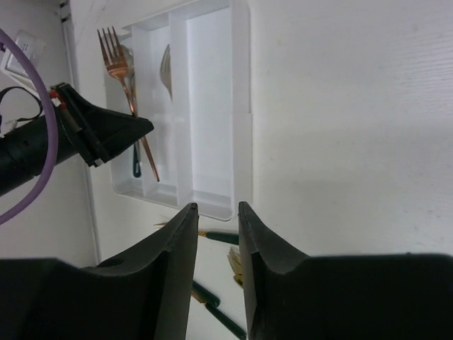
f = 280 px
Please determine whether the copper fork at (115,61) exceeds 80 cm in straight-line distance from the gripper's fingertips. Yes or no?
no
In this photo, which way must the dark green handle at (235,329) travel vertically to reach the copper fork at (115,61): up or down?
up
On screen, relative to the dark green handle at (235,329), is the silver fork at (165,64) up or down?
up
